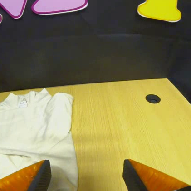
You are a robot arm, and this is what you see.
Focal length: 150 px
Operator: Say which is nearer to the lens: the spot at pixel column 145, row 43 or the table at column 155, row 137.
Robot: The table at column 155, row 137.
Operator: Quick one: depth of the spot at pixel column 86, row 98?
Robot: Approx. 20.6 inches.
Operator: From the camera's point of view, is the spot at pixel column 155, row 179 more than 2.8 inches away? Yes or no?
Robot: Yes.
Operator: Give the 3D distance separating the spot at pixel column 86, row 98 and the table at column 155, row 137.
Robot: Approx. 11.1 inches.
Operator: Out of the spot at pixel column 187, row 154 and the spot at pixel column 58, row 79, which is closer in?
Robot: The spot at pixel column 187, row 154.
